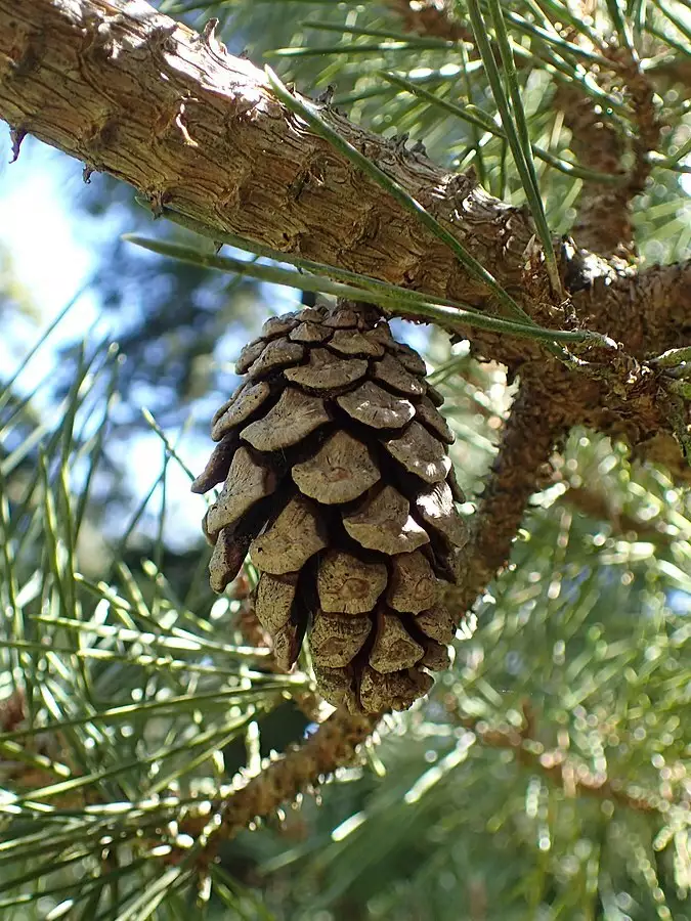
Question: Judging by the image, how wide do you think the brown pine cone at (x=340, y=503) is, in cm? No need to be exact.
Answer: 4 cm.

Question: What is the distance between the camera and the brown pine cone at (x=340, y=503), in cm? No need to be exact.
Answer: 21 cm.

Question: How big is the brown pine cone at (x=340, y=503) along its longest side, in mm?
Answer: 63 mm.

